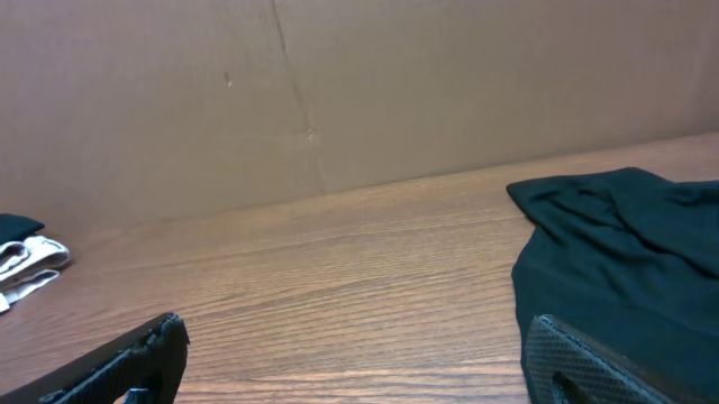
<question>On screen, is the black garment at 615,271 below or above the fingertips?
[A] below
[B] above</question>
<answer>B</answer>
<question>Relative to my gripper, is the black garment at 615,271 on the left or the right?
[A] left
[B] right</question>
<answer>B</answer>
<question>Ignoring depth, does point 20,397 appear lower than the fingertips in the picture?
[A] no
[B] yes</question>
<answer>B</answer>
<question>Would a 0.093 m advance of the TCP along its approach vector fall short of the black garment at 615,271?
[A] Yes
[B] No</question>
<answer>A</answer>
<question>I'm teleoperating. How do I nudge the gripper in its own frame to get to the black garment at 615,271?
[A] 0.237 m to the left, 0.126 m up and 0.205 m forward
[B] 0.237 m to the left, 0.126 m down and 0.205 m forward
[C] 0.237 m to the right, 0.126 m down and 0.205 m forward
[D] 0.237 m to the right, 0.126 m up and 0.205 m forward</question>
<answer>C</answer>
